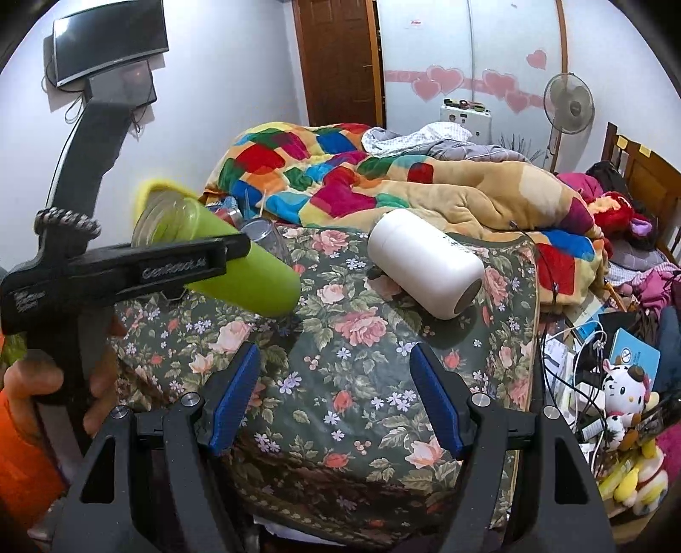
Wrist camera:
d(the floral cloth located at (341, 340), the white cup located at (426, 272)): 4.7in.
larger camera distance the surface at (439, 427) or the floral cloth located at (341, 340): The floral cloth located at (341, 340).
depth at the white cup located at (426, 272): 10.1in.
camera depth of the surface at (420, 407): 8.8in.
